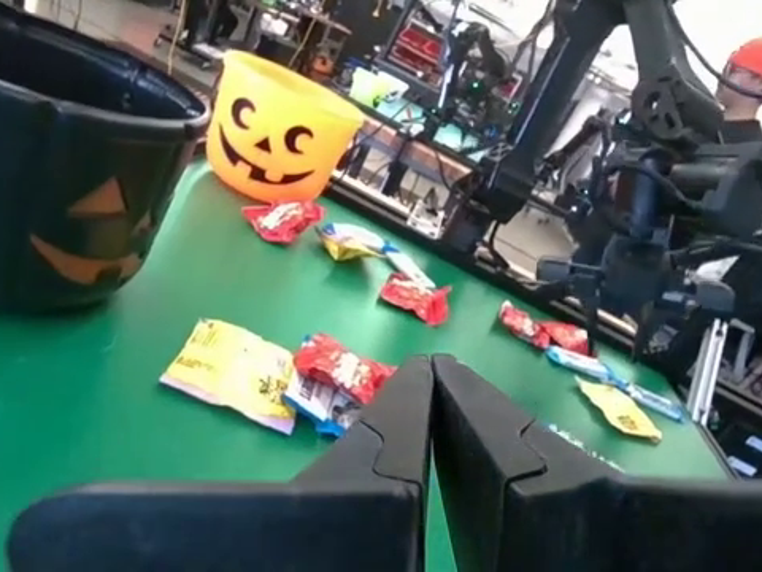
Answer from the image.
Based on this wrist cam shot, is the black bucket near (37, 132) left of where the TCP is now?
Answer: Yes.
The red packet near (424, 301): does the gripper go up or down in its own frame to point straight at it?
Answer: For pointing at the red packet near (424, 301), the required vertical shift in the gripper's frame is down.
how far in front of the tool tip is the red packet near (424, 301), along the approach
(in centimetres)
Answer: The fingertips would draw even with the red packet near (424, 301) after a forward move of 41.9 centimetres.
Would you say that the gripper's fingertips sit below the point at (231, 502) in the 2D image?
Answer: No.
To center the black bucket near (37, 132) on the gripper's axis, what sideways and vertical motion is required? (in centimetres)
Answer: The in-plane displacement from the gripper axis to the black bucket near (37, 132) amounts to 16.2 centimetres left and 4.4 centimetres up.
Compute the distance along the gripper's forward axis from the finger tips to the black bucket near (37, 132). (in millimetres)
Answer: Depth-wise, along the approach, the black bucket near (37, 132) lies in front of the fingers by 134 millimetres.
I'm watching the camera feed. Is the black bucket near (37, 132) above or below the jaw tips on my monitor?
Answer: The black bucket near (37, 132) appears above the jaw tips in the photo.
